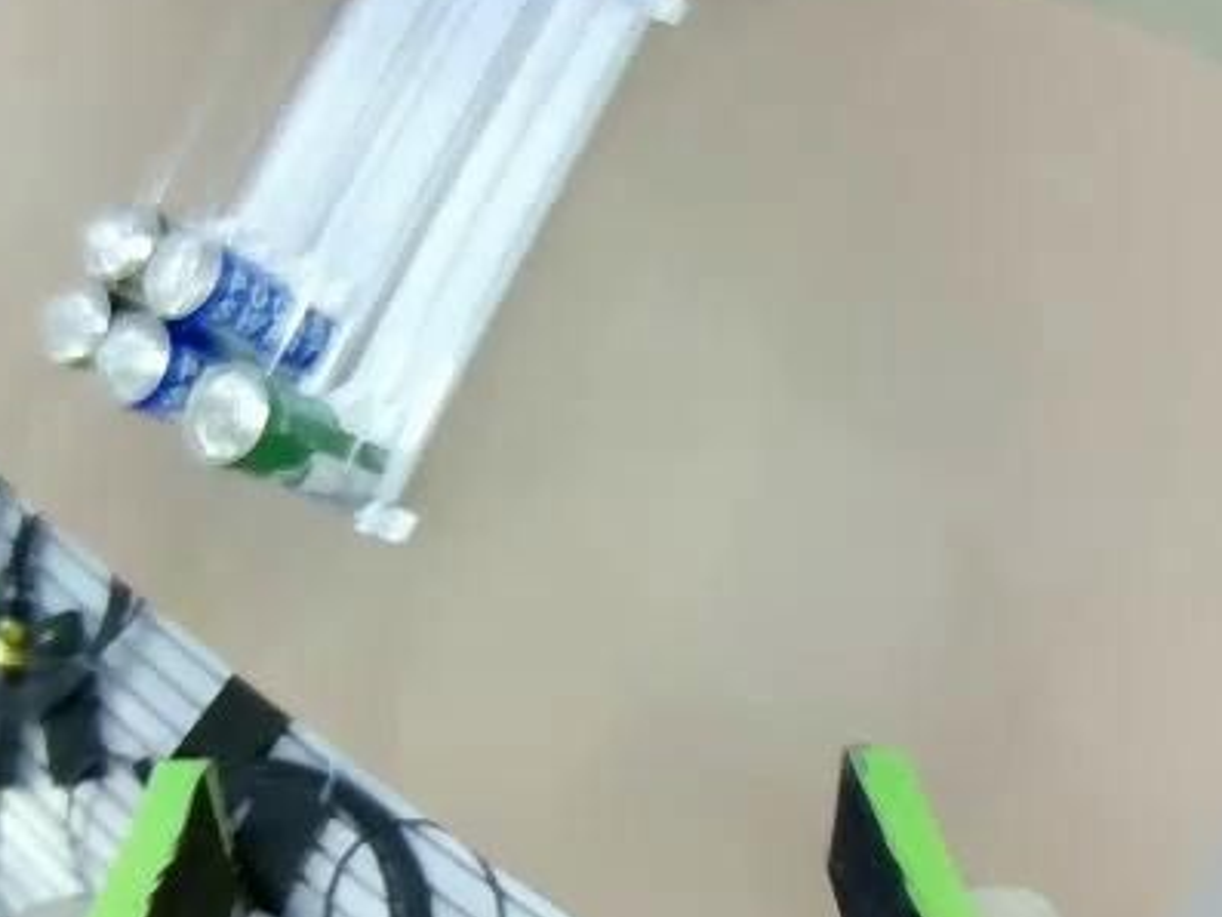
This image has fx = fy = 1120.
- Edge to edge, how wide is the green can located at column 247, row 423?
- 4.6cm
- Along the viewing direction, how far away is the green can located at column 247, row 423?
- 53.7cm
